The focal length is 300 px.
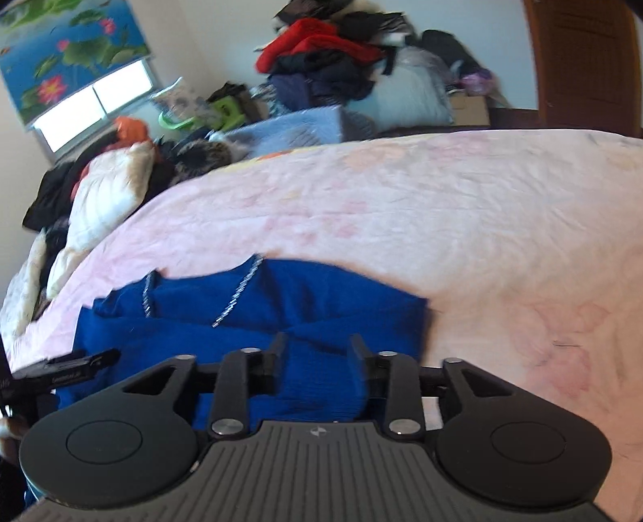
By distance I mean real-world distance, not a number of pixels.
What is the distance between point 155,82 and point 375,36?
180.2cm

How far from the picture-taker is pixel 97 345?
0.307 m

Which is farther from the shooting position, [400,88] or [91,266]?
[400,88]

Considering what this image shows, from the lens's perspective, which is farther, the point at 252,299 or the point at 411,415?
the point at 252,299

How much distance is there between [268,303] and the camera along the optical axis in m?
0.263

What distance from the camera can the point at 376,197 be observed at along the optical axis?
1.117 ft

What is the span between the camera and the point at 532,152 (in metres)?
0.303

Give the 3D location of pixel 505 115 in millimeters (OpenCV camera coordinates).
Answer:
(1177, -938, 1498)

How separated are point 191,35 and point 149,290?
2.913 meters

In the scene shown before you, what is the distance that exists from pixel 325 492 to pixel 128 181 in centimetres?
77.3

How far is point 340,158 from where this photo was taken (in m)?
0.453

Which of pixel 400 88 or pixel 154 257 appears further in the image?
pixel 400 88

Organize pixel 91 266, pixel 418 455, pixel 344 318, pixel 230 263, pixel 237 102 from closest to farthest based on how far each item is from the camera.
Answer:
pixel 418 455, pixel 344 318, pixel 230 263, pixel 91 266, pixel 237 102

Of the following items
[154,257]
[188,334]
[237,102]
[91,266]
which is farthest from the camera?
[237,102]

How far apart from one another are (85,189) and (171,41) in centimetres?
225.2

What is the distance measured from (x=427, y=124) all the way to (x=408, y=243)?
1461 mm

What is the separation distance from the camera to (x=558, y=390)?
128 mm

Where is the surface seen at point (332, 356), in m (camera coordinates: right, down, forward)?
(0.007, 0.067, 0.204)

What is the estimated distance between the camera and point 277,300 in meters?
0.265

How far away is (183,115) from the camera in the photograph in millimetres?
1819

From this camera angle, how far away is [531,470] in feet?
0.117

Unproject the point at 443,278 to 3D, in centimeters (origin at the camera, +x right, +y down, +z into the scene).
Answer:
(9.7, 1.3, 22.6)

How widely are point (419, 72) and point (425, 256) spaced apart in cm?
150.9
